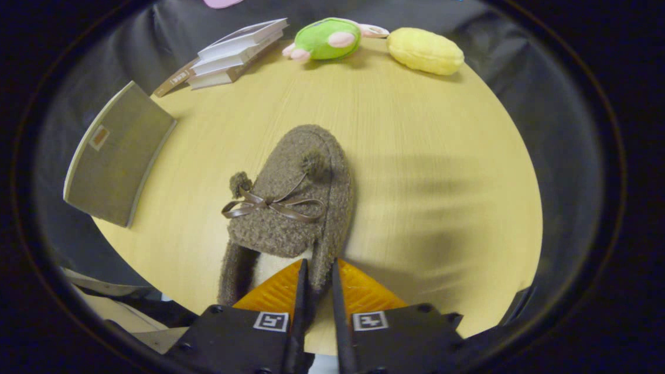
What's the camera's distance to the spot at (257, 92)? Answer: Around 0.31 m.
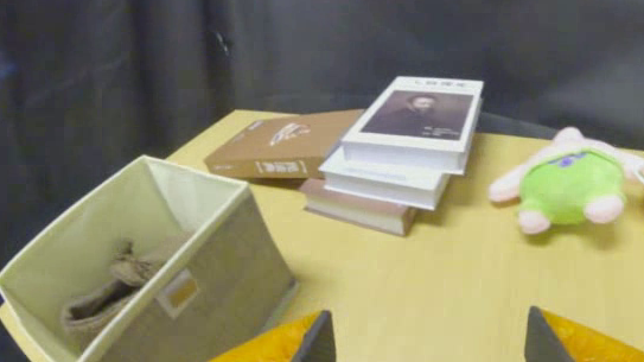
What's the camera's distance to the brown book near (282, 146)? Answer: Around 0.64 m.
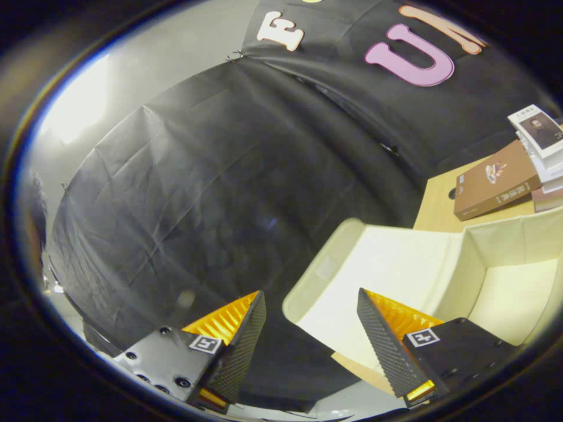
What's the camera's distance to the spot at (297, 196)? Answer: Around 0.64 m.
